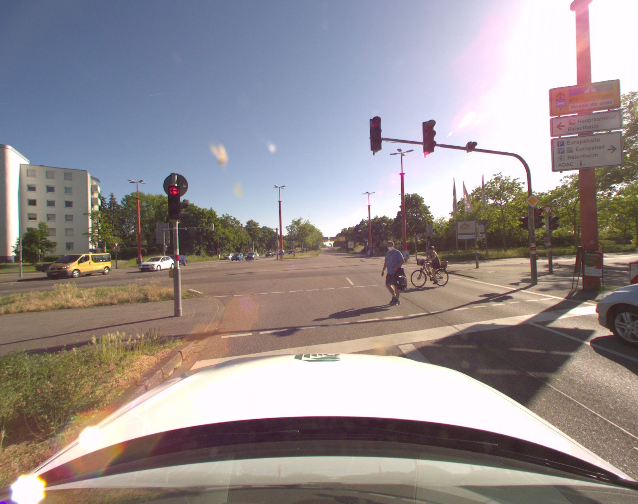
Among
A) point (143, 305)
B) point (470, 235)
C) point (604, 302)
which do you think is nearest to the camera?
point (604, 302)

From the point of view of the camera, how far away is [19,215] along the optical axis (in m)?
50.1

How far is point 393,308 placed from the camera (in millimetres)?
7147

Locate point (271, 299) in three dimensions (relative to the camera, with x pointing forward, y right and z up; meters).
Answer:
(9.07, -1.58, -1.53)

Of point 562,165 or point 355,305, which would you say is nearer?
point 355,305

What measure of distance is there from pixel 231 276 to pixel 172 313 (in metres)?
10.6

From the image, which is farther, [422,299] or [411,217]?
[411,217]

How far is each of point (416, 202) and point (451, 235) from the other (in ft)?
41.9

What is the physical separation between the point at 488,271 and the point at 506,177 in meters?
26.1

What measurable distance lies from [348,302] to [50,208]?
70.3 metres

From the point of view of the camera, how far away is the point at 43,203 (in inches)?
2063

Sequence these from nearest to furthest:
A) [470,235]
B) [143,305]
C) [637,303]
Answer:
1. [637,303]
2. [143,305]
3. [470,235]

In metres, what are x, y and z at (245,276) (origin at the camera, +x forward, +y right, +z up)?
(17.09, -4.59, -1.50)

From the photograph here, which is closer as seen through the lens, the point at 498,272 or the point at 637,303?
the point at 637,303

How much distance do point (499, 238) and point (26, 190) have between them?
105928mm

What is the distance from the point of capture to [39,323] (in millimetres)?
6443

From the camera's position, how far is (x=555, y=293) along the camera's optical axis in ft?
31.2

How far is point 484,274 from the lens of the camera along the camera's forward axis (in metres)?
15.7

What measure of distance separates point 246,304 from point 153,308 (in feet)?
8.45

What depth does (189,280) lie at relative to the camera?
1561cm

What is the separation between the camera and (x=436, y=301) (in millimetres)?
8242

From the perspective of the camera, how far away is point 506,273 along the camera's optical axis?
15.7 meters

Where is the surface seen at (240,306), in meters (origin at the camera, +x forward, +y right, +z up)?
(8.02, -2.30, -1.55)
